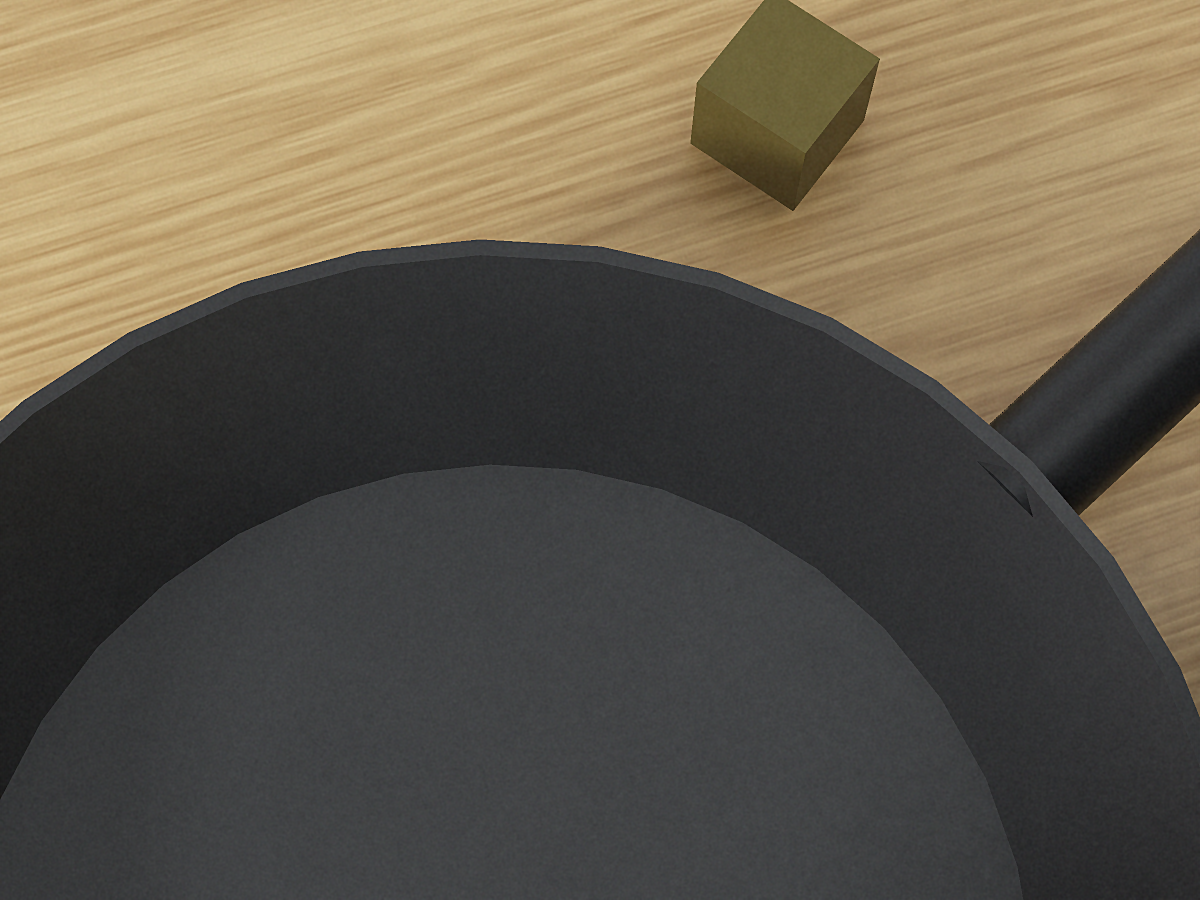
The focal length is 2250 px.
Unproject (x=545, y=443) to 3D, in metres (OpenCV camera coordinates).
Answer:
(-0.010, -0.001, 0.415)

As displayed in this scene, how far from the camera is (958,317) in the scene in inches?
17.12

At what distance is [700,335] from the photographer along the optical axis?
39.4 centimetres

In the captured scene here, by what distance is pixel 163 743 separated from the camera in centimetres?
40.1

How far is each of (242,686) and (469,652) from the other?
4.1 cm

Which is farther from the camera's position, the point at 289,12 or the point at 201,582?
the point at 289,12

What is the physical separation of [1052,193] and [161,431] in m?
0.179

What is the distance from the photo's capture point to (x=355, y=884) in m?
0.393

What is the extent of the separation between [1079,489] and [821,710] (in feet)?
0.205

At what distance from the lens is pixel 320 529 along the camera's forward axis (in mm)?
415

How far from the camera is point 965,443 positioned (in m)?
0.381

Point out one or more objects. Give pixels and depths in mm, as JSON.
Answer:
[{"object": "cube", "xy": [782, 100], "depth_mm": 422}]

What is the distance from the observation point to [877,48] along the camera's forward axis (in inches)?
17.89

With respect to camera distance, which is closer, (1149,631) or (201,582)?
(1149,631)

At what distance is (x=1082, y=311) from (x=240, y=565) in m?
0.168

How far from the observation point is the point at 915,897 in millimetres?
394

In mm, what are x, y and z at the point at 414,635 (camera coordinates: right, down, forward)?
(-34, 34, 408)
